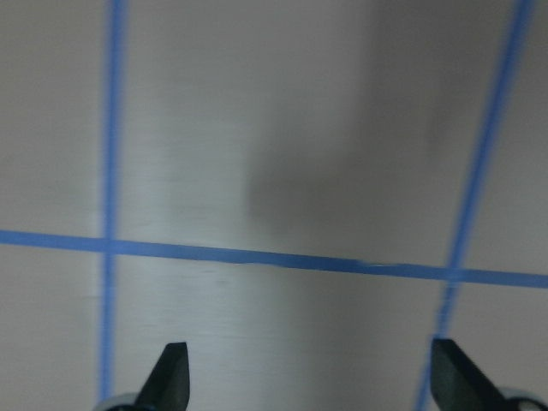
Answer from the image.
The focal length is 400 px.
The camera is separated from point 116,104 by 24.9 cm.
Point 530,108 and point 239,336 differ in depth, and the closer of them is point 530,108.
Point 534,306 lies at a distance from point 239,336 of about 21.2 cm.
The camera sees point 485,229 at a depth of 26.7 cm.
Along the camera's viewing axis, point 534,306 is 28.1 cm out.
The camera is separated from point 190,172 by 26.0 cm.
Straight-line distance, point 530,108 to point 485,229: 8.1 cm.
